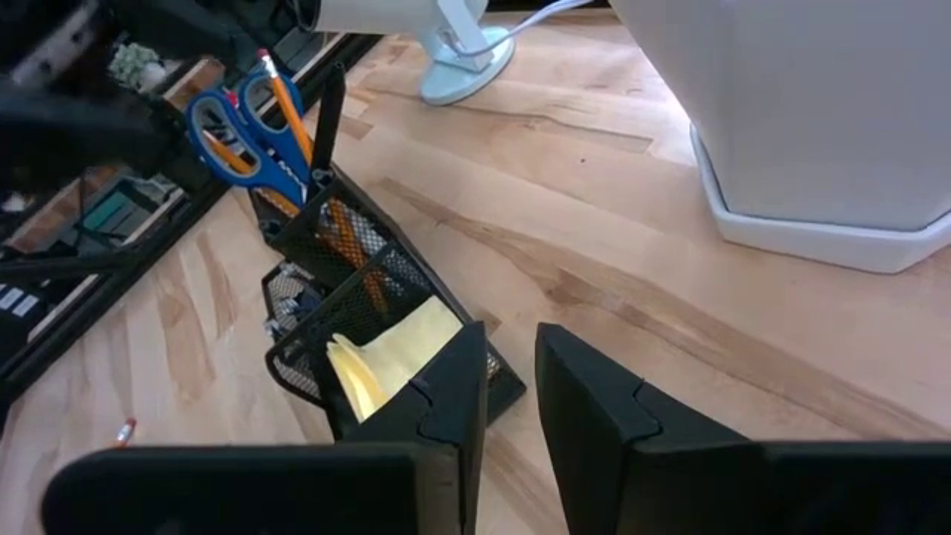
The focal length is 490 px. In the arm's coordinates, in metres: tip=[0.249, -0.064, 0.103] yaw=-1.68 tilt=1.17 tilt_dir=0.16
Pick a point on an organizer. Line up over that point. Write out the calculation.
Organizer: at (354, 280)
Spot straight below the gripper: (668, 487)
Error right in the picture ≈ -0.130 m
Error up in the picture ≈ 0.119 m
Picture right, in the arm's axes = (cos(yaw), sin(yaw)) = (cos(-1.68), sin(-1.68)) = (-0.109, -0.994)
Picture up, in the arm's axes = (-sin(yaw), cos(yaw)) = (0.994, -0.109)
Move = error right * picture right + error up * picture up = -0.130 * (-0.109, -0.994) + 0.119 * (0.994, -0.109) = (0.132, 0.116) m
Target = tip + move = (0.249, -0.064) + (0.132, 0.116) = (0.381, 0.052) m
Length of the move = sqrt(0.132^2 + 0.116^2) = 0.176 m
Lined up already (within 0.02 m)? 0.176 >= 0.02, so no
